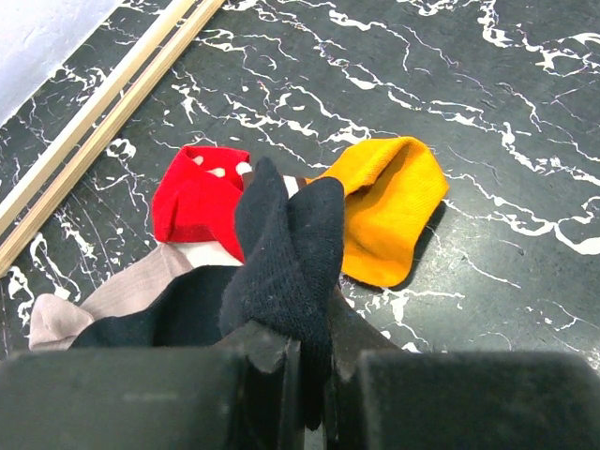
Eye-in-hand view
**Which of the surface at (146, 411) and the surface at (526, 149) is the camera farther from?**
the surface at (526, 149)

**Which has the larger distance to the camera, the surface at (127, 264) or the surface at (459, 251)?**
the surface at (127, 264)

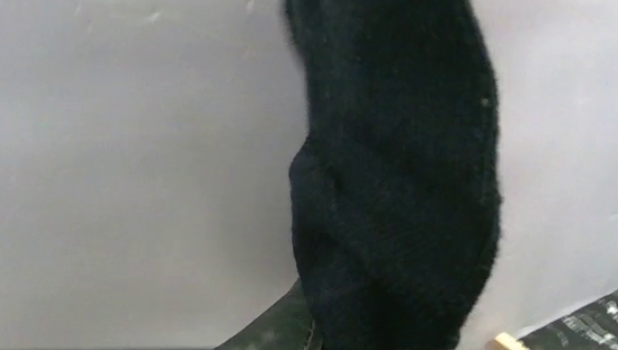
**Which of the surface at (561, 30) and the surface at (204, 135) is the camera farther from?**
the surface at (561, 30)

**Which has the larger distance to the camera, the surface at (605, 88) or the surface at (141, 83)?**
the surface at (605, 88)

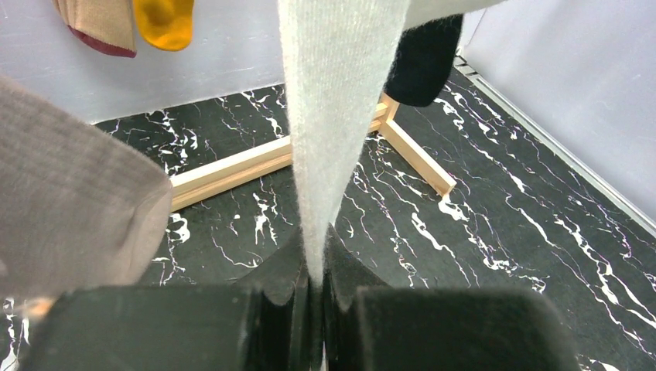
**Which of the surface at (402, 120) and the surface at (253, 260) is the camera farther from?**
the surface at (402, 120)

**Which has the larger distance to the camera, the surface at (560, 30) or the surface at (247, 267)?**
the surface at (560, 30)

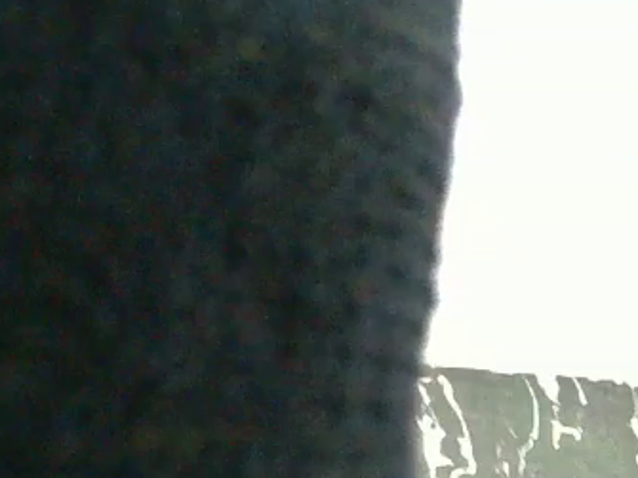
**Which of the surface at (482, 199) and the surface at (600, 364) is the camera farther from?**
the surface at (600, 364)

